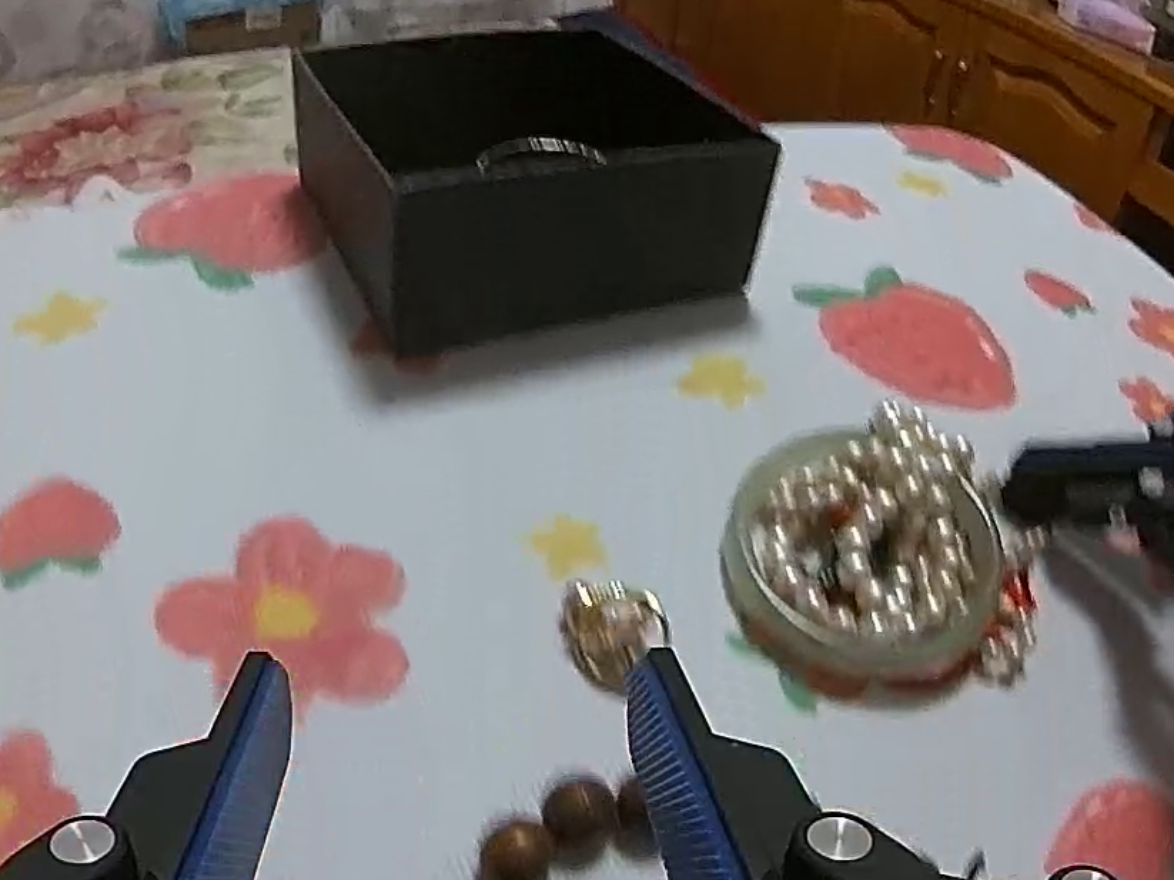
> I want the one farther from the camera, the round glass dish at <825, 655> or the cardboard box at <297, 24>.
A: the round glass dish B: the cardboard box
B
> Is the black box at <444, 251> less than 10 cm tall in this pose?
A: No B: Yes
B
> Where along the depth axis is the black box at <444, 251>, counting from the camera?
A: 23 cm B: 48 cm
A
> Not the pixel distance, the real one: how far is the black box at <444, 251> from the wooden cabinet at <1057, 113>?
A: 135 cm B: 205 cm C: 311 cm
A
